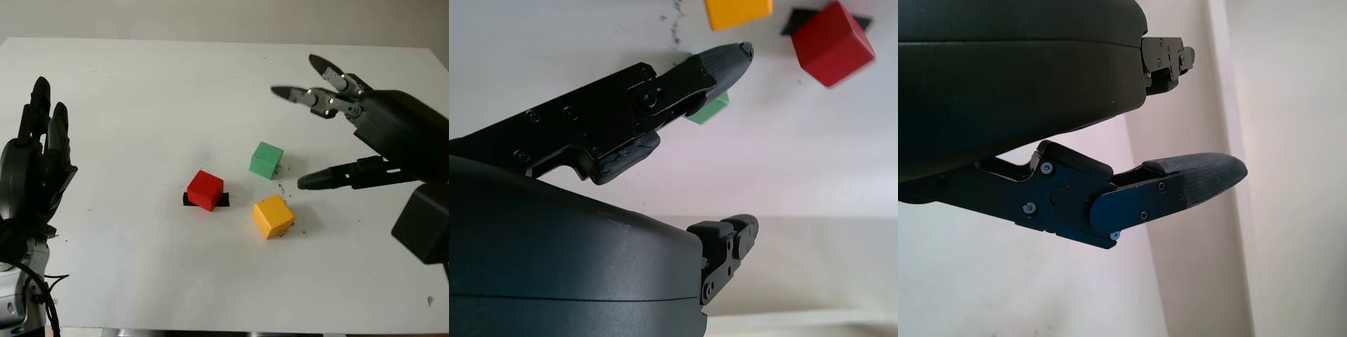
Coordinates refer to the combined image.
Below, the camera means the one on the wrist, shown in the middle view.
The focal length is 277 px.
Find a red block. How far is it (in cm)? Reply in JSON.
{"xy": [834, 42], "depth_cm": 23.2}
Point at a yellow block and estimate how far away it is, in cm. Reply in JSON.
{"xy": [736, 11], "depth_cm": 20.1}
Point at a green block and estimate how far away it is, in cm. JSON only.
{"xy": [706, 114], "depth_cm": 30.2}
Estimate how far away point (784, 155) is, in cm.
49.2
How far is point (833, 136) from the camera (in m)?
0.443
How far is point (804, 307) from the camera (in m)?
0.753
